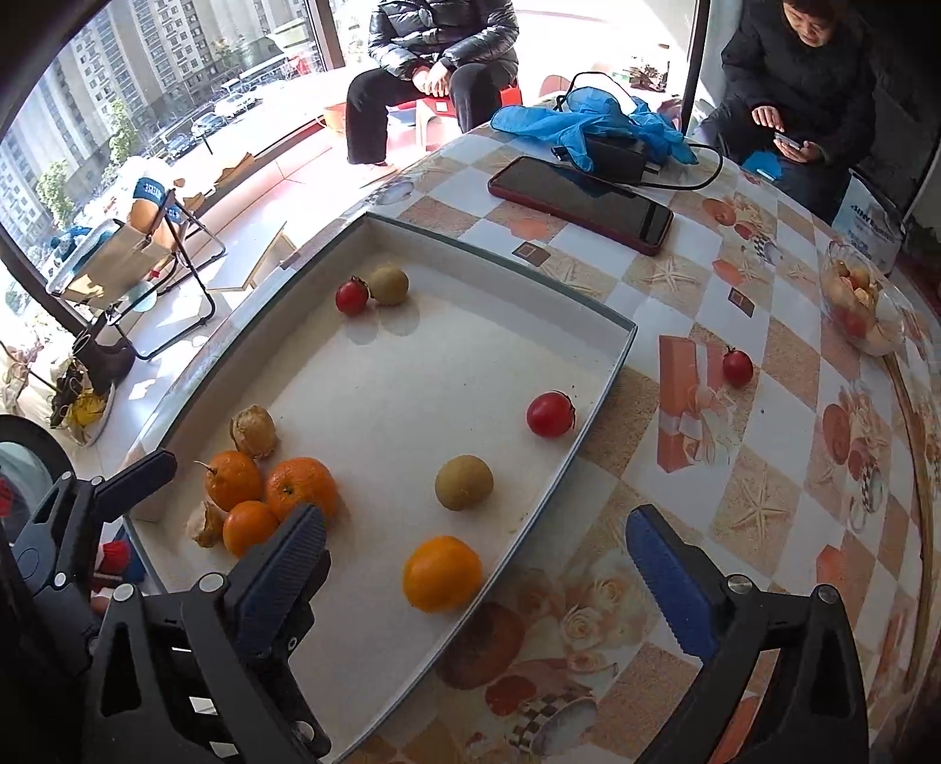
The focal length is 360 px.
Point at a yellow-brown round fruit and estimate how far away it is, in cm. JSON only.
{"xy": [465, 478], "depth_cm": 16.6}
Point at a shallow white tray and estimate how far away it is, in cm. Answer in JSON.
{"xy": [387, 394], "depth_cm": 20.9}
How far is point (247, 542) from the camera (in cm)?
14.6
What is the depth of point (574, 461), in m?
0.19
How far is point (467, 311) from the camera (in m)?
0.23
